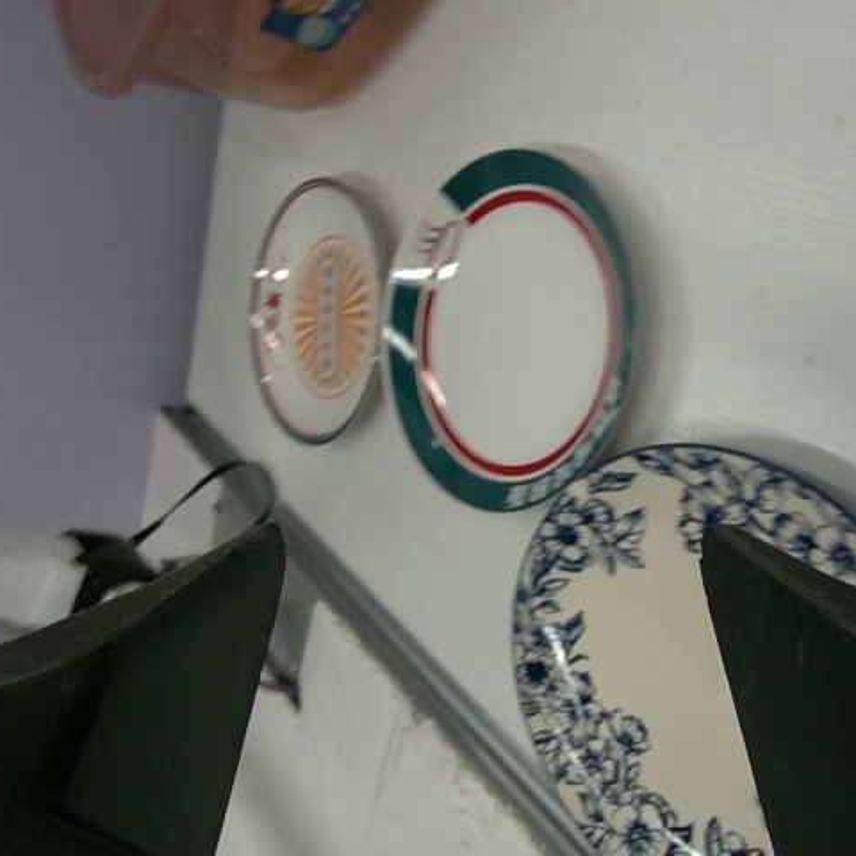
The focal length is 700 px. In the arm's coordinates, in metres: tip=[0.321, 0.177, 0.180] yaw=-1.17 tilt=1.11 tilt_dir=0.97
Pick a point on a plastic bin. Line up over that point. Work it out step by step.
Plastic bin: at (205, 45)
Spot straight below the gripper: (818, 496)
Offset right in the picture ~ -0.306 m
Offset up in the picture ~ 0.258 m
Picture right, in the arm's axes = (cos(yaw), sin(yaw)) = (cos(-1.17), sin(-1.17)) = (0.390, -0.921)
Picture up, in the arm's axes = (-sin(yaw), cos(yaw)) = (0.921, 0.390)
Move = offset right * picture right + offset up * picture up = -0.306 * (0.390, -0.921) + 0.258 * (0.921, 0.390) = (0.118, 0.382) m
New position = tip + move = (0.321, 0.177) + (0.118, 0.382) = (0.439, 0.559) m
Distance to move = sqrt(0.118**2 + 0.382**2) = 0.400 m
Already lined up (within 0.02 m)? 0.400 >= 0.02, so no
